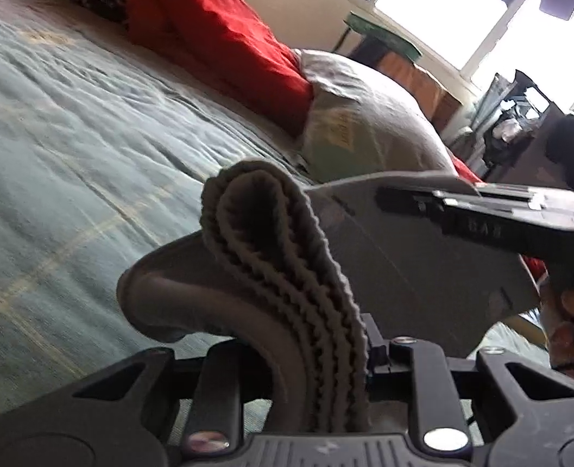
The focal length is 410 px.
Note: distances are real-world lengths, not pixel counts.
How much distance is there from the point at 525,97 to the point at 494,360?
219.5cm

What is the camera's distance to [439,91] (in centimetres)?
182.7

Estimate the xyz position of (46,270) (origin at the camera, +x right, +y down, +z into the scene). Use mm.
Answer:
(-152, 23, 222)

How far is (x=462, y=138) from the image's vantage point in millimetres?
2061

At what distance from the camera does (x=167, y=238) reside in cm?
32.8

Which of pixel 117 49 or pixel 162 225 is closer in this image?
pixel 162 225

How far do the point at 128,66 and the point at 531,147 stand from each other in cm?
184.5

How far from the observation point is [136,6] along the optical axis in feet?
2.512

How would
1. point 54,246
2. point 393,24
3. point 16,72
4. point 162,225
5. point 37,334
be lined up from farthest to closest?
1. point 393,24
2. point 16,72
3. point 162,225
4. point 54,246
5. point 37,334

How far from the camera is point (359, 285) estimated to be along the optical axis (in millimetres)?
258

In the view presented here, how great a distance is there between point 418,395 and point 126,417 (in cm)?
5.8

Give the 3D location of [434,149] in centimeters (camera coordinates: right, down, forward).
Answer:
(32.5, -18.8, 84.6)

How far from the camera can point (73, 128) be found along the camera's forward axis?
1.186 ft

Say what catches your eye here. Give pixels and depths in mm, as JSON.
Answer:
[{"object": "ribbed elastic waistband", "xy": [276, 262], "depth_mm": 102}]

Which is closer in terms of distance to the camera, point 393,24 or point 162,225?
point 162,225

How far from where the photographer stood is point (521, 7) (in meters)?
2.082

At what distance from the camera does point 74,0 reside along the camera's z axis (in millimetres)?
806

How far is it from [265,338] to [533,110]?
226.4 cm
